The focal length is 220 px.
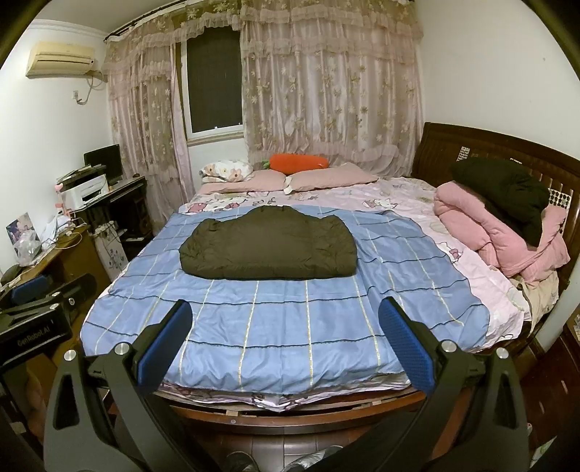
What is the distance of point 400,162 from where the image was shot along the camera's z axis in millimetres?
1816

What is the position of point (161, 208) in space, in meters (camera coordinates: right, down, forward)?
(-1.223, -0.267, 1.937)

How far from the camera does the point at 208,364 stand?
42.4cm

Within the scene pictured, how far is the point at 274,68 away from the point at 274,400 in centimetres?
206.1

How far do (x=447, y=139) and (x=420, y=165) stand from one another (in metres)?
0.43

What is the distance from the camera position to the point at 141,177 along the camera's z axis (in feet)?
5.81

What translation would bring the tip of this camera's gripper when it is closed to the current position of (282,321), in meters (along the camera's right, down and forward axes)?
(-0.011, 0.185, 0.421)

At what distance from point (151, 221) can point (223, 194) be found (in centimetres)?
105.6

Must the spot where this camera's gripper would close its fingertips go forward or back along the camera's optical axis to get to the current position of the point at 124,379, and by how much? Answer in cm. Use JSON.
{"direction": "back", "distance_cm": 8.1}

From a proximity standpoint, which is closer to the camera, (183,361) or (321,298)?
(183,361)

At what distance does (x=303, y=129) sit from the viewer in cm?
173.9

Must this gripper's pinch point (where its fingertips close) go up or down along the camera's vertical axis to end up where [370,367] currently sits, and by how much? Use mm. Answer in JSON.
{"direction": "down", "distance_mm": 248}

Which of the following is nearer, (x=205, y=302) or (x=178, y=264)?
(x=205, y=302)

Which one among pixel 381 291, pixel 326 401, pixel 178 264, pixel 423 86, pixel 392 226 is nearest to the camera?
pixel 326 401

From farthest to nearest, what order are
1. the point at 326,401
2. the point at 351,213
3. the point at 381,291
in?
the point at 351,213
the point at 381,291
the point at 326,401

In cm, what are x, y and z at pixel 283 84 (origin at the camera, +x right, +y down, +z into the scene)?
(-2.0, -125.3, 154.2)

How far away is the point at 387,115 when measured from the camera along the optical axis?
1.65 metres

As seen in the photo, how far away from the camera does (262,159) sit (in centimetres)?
183.5

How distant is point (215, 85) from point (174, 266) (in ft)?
5.69

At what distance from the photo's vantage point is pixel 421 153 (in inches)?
68.56

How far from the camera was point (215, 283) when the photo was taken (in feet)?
2.30

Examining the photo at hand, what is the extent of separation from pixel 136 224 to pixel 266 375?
2070mm

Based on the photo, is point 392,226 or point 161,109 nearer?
point 392,226

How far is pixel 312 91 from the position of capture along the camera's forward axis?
61.98 inches

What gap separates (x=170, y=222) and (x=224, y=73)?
4.718 ft

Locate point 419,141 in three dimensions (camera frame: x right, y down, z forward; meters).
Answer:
(1.299, -0.917, 1.746)

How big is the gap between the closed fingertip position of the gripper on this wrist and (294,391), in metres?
0.40
